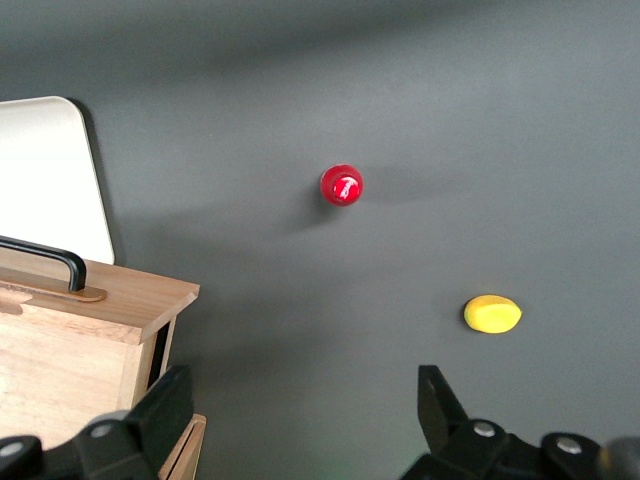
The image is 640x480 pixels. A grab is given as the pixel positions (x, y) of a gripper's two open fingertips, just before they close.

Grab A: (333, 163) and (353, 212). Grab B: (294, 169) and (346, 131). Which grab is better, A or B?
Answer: A

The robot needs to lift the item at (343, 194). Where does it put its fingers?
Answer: [[334, 213], [351, 162]]

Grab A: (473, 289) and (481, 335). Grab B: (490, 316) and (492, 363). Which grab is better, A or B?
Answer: A

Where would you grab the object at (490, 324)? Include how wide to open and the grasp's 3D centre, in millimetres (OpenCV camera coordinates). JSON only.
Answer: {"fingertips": [[466, 329], [509, 295]], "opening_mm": 90, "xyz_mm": [268, 119, 631]}

